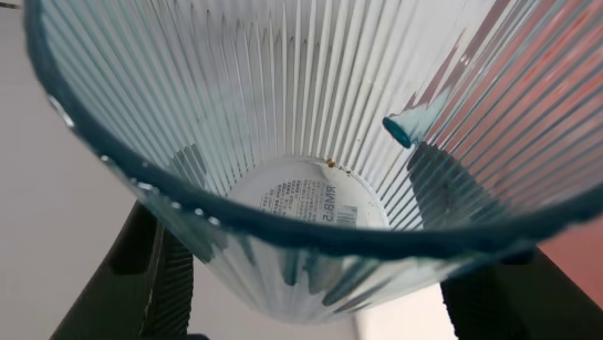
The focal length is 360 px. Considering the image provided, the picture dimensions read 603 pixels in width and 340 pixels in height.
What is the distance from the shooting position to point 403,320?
332 millimetres

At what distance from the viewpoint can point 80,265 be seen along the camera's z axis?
338 millimetres

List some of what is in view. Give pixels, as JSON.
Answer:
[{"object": "ribbed cup", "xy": [307, 107]}]

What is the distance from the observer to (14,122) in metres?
0.372

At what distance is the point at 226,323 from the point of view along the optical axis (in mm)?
335

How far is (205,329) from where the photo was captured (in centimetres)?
32.5

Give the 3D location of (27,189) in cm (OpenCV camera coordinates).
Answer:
(-28.5, 2.1, 34.9)

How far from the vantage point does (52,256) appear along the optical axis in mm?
333

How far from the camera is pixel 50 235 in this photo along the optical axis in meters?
0.340

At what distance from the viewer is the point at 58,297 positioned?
0.322 meters

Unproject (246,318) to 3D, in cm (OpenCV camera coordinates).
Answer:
(-5.4, 14.5, 34.5)
